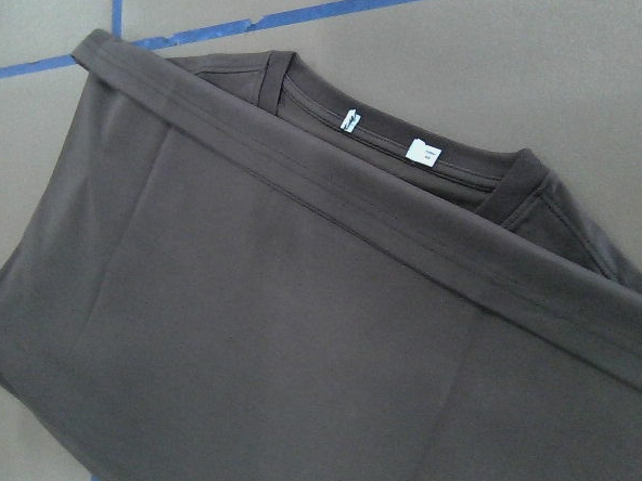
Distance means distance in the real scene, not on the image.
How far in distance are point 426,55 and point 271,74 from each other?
0.107 meters

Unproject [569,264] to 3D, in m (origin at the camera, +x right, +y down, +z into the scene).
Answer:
(0.134, 0.013, 0.271)

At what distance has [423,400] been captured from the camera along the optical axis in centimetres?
30.1

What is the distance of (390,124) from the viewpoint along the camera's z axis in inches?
12.59

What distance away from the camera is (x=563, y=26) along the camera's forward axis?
0.948 feet

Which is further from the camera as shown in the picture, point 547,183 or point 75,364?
point 75,364

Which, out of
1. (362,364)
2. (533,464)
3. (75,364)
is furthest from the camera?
(75,364)

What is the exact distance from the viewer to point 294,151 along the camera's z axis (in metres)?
0.332

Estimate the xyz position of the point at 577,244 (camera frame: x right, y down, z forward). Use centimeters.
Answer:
(14.2, 0.2, 27.9)

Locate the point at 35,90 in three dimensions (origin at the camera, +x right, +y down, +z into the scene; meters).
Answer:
(-0.253, -0.133, 0.441)

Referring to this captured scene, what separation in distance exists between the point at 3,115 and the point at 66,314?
0.201 metres

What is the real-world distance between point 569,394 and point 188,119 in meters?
0.306

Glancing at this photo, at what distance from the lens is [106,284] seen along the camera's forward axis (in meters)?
0.390

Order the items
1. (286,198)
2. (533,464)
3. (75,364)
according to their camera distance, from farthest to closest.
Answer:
(75,364) → (286,198) → (533,464)

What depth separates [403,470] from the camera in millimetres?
299

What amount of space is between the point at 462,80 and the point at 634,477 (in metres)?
0.239

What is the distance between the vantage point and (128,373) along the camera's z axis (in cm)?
37.3

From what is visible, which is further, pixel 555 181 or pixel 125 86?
pixel 125 86

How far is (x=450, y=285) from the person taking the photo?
0.981 ft

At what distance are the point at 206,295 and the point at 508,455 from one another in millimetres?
218

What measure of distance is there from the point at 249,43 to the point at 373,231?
6.60 inches

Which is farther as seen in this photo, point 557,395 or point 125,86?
point 125,86

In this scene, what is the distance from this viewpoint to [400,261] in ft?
1.023
